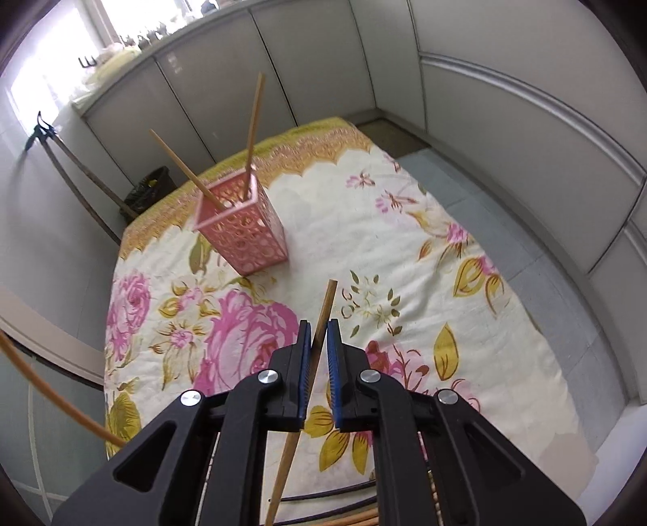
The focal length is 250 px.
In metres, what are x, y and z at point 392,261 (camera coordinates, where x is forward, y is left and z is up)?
(0.261, -0.080, 0.007)

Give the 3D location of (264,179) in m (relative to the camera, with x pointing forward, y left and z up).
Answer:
(0.424, 0.098, 0.160)

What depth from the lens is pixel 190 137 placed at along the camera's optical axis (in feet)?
2.78

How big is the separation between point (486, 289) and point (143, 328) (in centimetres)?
45.9

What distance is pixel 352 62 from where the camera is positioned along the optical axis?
2.656 ft

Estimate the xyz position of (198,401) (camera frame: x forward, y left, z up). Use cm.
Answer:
(6.1, 3.6, -4.0)

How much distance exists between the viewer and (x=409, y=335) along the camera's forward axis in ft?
0.69

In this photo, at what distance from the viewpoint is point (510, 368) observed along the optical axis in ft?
0.52

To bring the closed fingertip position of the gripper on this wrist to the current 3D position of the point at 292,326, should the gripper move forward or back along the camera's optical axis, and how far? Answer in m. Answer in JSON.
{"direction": "forward", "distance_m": 0.124}

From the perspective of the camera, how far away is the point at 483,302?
0.663 feet

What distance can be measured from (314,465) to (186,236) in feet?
1.30

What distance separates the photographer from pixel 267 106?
0.87 meters

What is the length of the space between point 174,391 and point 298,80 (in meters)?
1.10

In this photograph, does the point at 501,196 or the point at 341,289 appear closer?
the point at 341,289

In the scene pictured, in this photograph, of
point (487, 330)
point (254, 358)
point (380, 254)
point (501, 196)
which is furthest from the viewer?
point (501, 196)

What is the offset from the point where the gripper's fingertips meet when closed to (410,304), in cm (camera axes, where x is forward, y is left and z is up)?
(9.8, -8.7, 0.1)

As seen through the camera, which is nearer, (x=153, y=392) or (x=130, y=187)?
(x=153, y=392)

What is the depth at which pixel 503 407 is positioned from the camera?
0.14m

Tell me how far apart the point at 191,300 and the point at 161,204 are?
1.148ft

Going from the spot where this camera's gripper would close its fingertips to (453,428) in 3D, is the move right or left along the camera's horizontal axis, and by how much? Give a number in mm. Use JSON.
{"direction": "right", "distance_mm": 35}

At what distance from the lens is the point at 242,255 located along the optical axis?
0.29 m

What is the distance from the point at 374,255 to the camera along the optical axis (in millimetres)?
273

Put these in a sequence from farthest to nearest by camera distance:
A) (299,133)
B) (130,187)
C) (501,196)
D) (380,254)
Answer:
1. (130,187)
2. (501,196)
3. (299,133)
4. (380,254)

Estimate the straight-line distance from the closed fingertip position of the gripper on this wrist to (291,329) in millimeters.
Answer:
128

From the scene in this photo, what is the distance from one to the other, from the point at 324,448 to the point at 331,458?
12mm

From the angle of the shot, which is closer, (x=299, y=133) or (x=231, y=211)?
(x=231, y=211)

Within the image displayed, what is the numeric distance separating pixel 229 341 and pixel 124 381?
21.4cm
